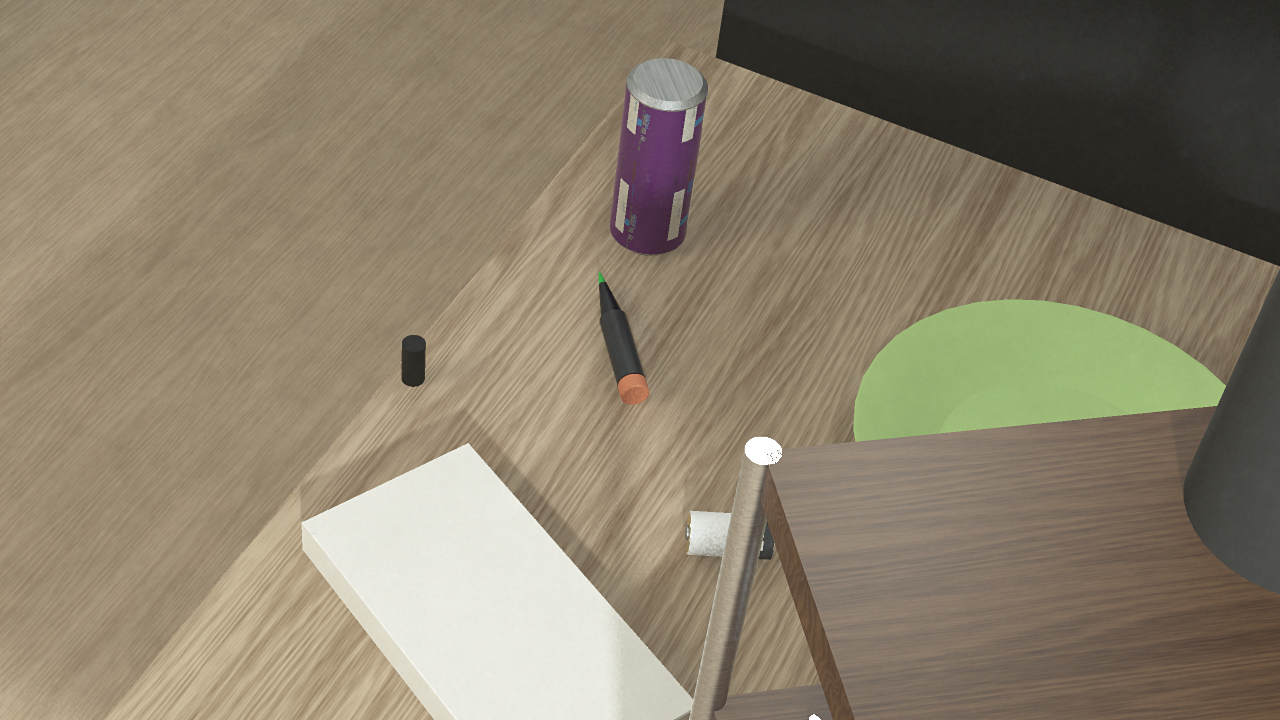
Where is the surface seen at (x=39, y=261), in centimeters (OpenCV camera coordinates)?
(-66.1, -10.8, 214.7)

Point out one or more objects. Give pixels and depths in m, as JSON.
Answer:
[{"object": "cap", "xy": [413, 360], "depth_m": 1.212}]

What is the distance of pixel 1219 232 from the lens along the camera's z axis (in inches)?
62.17

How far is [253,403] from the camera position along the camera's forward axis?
203.3cm

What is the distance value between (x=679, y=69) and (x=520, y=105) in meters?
1.175

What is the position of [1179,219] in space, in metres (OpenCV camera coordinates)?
(0.439, -0.114, 1.588)

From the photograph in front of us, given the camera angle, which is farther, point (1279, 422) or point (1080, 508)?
point (1080, 508)

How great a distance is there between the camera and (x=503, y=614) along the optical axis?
1.081 meters

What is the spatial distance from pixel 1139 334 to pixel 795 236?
9.59 inches

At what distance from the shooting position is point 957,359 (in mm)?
1277

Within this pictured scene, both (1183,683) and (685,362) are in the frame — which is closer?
(1183,683)

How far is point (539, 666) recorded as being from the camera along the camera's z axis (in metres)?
1.059

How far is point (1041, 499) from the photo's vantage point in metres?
0.627

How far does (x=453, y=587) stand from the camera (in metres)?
1.090

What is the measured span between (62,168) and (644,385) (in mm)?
1252

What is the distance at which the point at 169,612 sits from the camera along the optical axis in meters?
1.839

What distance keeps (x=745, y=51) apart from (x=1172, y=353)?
53.7 centimetres

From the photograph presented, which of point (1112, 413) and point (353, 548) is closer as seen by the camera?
point (353, 548)
